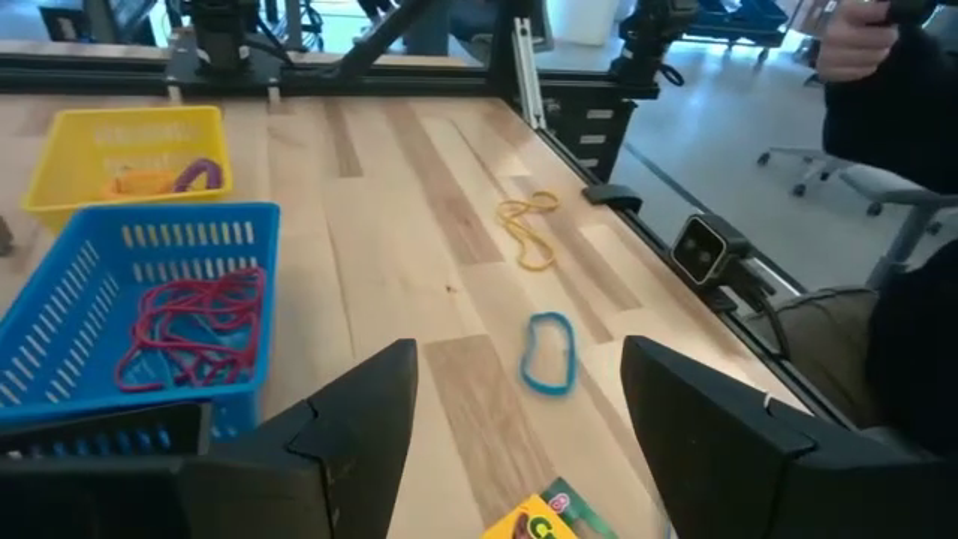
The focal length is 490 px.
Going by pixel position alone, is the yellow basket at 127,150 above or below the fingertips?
above
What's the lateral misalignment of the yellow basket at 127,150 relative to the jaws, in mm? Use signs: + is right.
-309
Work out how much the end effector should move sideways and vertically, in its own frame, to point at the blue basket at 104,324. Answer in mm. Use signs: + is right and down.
[-235, 70]
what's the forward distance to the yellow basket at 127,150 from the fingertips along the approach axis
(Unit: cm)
31.7
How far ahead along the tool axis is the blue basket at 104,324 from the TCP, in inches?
6.3
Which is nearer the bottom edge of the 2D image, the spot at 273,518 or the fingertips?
the spot at 273,518
